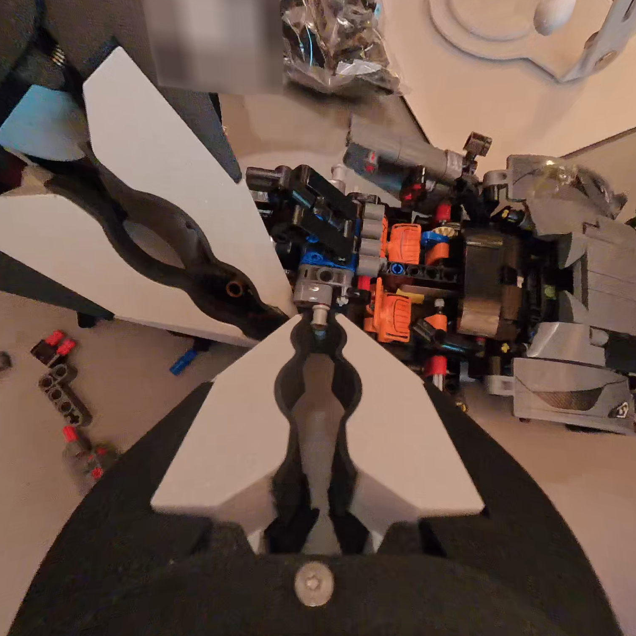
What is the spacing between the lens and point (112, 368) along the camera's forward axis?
0.175 metres

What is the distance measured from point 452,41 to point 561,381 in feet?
0.741

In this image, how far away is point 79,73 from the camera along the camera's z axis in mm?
92

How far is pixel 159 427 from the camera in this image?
7.8cm

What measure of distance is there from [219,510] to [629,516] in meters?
0.210

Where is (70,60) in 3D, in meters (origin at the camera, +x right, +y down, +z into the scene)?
(-0.060, -0.061, 0.088)

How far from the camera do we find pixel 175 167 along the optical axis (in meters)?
0.105

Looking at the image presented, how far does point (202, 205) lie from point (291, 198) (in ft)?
0.111

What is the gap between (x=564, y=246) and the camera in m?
0.149

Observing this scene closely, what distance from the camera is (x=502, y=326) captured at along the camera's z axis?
0.144 m

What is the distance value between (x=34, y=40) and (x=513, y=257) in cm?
17.0

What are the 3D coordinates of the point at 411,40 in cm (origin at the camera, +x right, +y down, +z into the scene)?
(6.1, -17.9, 24.1)

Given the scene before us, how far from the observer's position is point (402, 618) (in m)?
0.042

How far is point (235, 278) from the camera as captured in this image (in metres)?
0.148

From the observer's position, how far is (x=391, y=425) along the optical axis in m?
0.079

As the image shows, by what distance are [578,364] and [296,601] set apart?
0.144 meters

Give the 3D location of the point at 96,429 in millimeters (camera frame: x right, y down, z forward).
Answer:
(-112, 57, 166)

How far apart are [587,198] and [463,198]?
0.057 m
